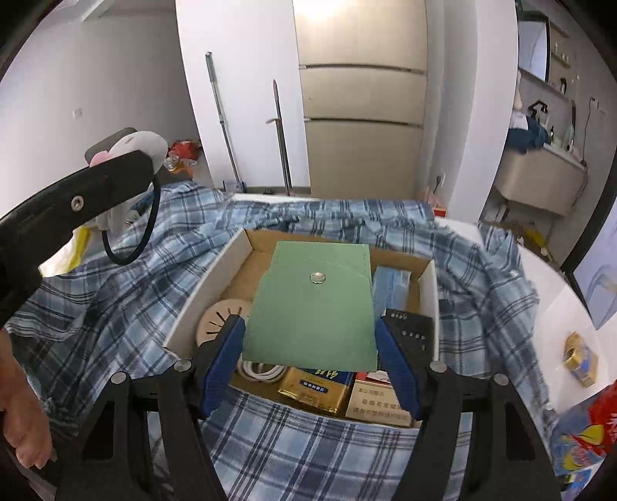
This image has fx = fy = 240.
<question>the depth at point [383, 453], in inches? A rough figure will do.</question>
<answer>About 6 in.</answer>
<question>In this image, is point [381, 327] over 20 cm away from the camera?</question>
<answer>Nope</answer>
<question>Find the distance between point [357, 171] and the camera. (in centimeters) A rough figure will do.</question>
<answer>Approximately 104 cm.</answer>
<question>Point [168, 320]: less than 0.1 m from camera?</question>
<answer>Nope</answer>
